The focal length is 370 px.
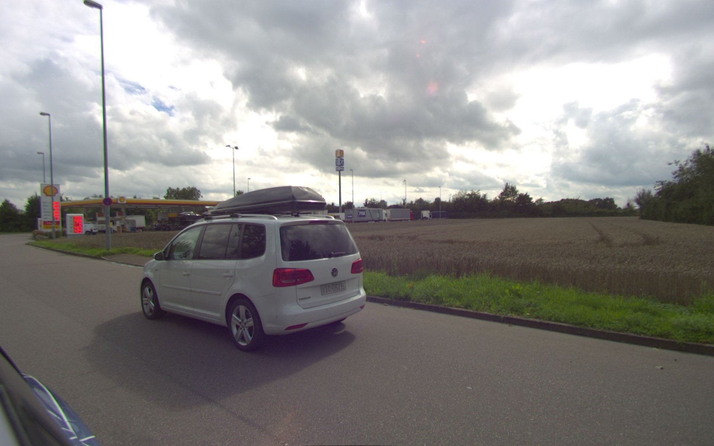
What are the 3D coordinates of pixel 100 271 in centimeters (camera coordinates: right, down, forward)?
(-915, 178, 1355)

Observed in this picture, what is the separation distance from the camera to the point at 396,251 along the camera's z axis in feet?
14.8

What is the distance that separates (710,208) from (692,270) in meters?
35.1

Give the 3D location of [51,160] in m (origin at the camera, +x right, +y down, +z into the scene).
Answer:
(-29.16, -5.80, 36.11)

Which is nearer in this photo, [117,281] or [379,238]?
[379,238]

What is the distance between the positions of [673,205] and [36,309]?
5946 centimetres

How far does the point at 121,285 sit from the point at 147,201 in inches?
2482

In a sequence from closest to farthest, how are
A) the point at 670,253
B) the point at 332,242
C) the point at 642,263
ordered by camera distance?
the point at 332,242, the point at 642,263, the point at 670,253

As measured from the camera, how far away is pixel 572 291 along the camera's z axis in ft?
20.5

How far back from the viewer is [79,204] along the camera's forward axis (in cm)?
6440

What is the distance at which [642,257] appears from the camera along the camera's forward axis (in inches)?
319

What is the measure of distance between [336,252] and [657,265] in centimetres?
692

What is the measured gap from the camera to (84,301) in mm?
7826

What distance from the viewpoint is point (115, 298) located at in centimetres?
839

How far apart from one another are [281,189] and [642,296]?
20.1ft

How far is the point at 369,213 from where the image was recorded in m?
4.86

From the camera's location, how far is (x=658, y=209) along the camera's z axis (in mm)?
52697

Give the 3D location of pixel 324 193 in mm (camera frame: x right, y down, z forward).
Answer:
(-325, -333, 4415)

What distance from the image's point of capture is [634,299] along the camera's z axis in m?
5.71

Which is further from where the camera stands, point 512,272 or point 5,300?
point 5,300

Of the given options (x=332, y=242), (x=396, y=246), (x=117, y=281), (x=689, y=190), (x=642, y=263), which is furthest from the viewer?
(x=689, y=190)

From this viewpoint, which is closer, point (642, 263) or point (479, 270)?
point (642, 263)

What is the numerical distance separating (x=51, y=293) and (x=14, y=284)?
9.52ft
